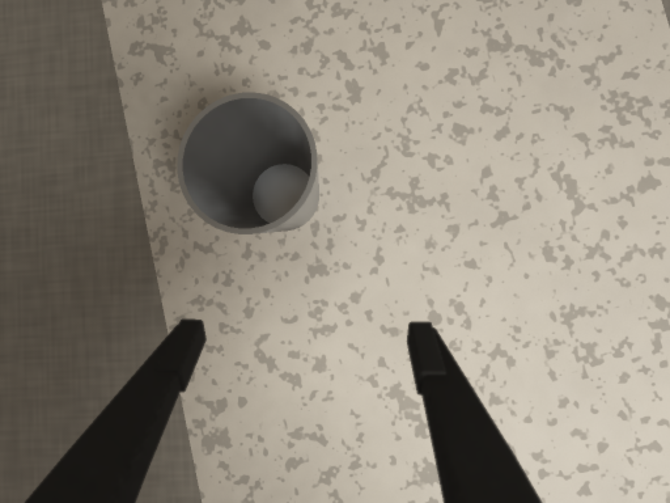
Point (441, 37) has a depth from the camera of 12.1 in.
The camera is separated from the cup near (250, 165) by 11.4 in.
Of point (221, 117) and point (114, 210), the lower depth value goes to point (221, 117).
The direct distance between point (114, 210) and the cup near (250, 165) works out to 4.7 in.
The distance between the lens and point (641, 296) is 11.3 in.
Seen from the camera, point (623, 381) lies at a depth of 11.2 in.
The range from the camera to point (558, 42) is 11.8 in.
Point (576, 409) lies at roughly 11.3 in from the camera.
